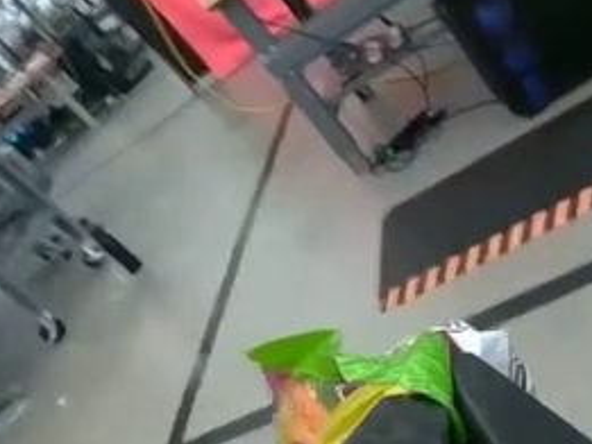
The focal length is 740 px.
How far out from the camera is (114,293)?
132.74 inches

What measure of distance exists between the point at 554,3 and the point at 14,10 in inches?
158.82

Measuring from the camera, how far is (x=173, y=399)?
233.9 centimetres

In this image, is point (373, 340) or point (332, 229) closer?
point (373, 340)

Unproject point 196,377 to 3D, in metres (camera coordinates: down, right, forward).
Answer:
(0.499, -0.312, 2.364)

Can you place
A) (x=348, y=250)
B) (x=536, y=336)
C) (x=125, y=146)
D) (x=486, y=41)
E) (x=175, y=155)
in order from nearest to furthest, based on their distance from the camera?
(x=536, y=336), (x=486, y=41), (x=348, y=250), (x=175, y=155), (x=125, y=146)

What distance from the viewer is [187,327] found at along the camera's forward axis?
8.723ft

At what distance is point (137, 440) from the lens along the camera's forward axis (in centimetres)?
231.9

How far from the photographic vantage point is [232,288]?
266.0cm

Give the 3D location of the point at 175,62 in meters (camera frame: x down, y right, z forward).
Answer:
(-1.045, -0.774, 4.989)

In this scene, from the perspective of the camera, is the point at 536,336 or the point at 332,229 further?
the point at 332,229

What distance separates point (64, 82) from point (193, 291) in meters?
3.098

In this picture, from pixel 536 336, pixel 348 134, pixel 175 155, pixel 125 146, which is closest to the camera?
pixel 536 336

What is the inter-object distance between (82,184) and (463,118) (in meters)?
3.645

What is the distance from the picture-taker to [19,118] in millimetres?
5484

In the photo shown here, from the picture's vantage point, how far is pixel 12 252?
364.9 centimetres

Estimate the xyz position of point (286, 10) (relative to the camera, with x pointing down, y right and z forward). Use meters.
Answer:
(-0.763, -0.024, 2.711)

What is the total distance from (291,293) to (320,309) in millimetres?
199

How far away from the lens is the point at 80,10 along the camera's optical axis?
5183mm

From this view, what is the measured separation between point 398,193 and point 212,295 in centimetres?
81.0

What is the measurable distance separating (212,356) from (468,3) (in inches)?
52.69

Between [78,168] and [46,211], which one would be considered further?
[78,168]

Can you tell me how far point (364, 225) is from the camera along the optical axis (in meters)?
2.371
